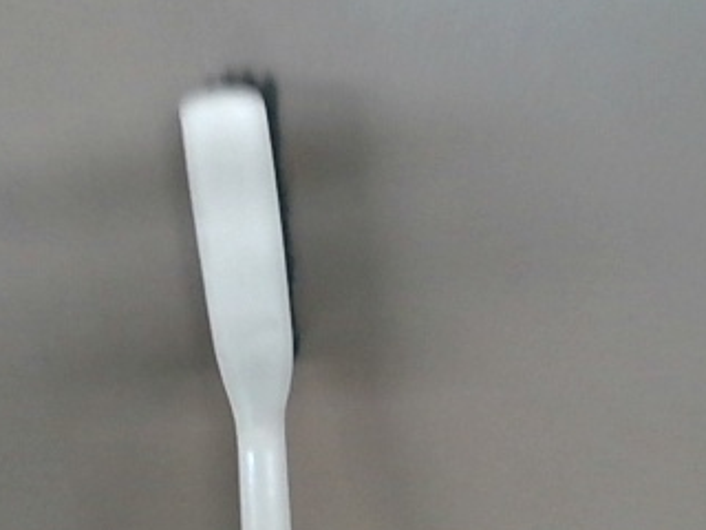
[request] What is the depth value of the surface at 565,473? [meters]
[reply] around 0.48 meters
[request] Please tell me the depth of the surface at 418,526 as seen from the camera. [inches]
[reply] around 19 inches
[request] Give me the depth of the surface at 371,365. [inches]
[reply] around 18 inches
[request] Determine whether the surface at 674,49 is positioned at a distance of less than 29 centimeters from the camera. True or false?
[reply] false
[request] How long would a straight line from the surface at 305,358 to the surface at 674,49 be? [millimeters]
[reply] around 238 millimeters
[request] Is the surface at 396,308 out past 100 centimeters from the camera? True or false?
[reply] false
